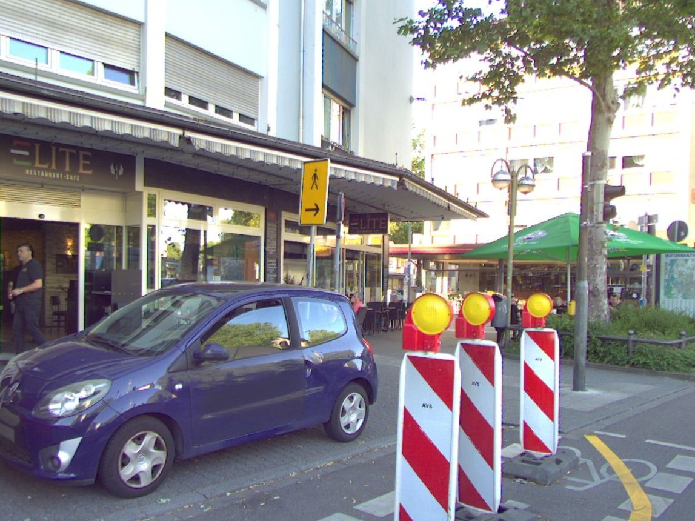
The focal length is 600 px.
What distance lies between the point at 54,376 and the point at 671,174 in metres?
33.2

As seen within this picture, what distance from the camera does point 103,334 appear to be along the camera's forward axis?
15.4ft

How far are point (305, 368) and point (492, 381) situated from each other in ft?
16.5

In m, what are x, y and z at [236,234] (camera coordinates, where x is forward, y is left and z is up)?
(13.15, 2.48, 0.56)

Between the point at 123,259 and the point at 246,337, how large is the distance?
5307 mm

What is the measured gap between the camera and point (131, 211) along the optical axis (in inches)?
424

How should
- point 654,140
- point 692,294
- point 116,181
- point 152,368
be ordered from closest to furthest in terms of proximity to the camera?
point 152,368 < point 116,181 < point 692,294 < point 654,140

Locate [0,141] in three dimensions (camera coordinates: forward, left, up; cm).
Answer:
(861, 526, 175)

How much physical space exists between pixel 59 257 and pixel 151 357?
1283 centimetres

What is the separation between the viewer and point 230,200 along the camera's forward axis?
12.5 m

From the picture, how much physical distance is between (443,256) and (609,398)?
29510 mm

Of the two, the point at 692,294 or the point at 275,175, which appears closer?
the point at 275,175

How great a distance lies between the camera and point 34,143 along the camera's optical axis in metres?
9.01

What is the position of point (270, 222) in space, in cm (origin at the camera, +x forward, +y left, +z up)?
(1378, 179, 84)

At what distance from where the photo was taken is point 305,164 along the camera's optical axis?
8.74 meters

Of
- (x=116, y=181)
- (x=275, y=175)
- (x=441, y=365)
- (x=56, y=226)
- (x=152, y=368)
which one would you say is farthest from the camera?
(x=56, y=226)

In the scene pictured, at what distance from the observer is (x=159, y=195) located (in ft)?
35.1

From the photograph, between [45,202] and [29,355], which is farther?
[45,202]

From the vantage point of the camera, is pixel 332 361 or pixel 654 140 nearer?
pixel 332 361

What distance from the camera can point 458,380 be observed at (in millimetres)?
9511

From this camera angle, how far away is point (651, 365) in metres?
11.2

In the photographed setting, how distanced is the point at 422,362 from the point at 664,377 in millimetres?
3792

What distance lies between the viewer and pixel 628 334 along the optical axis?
11480 millimetres
